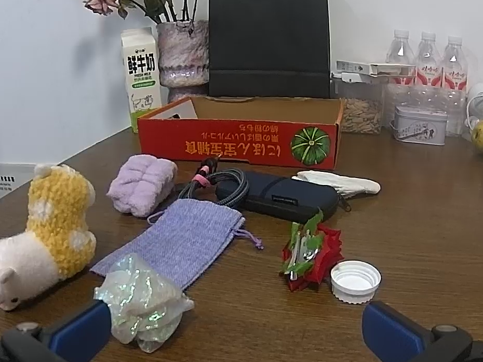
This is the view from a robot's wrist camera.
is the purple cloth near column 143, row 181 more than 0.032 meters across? Yes.
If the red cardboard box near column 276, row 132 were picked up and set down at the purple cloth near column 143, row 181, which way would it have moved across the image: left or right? left
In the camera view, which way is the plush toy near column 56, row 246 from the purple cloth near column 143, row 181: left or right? left
